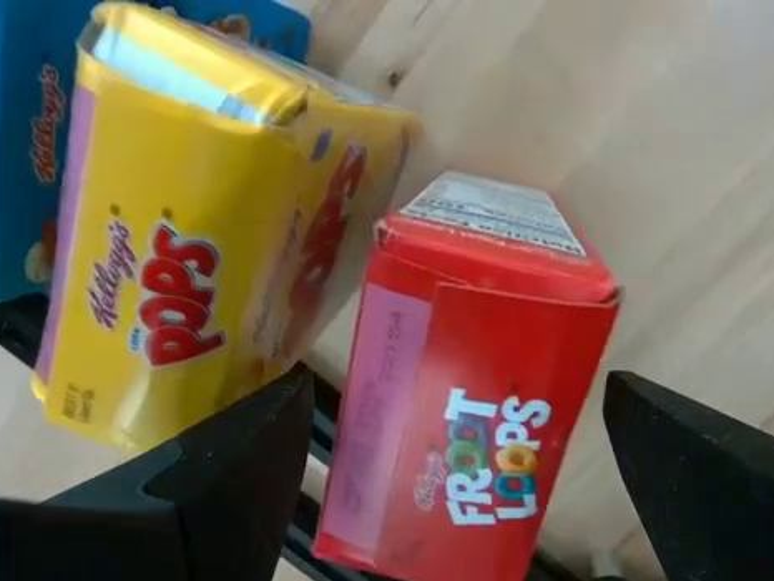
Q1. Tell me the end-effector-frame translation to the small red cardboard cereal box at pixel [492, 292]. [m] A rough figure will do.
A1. right 0.00 / up 0.03 / back 0.02

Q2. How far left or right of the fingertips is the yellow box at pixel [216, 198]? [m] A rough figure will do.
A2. left 0.04

